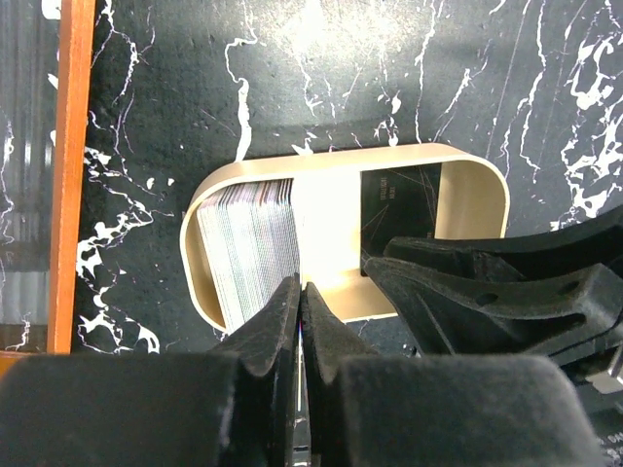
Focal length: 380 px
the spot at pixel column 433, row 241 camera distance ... 21.4 centimeters
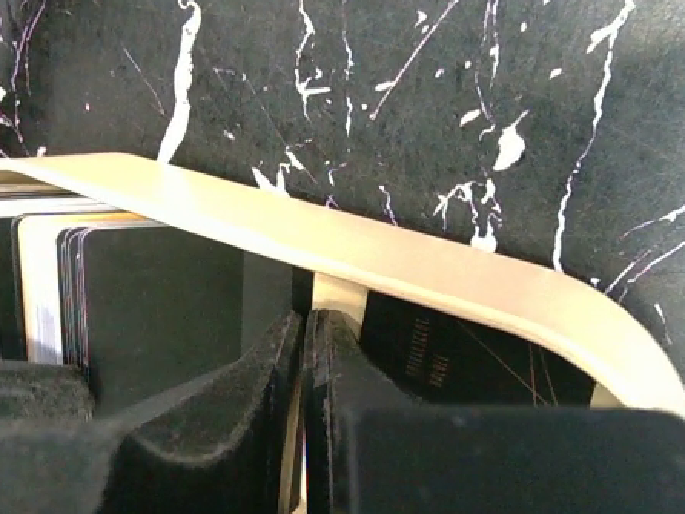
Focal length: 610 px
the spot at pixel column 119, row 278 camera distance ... 13.0 centimeters
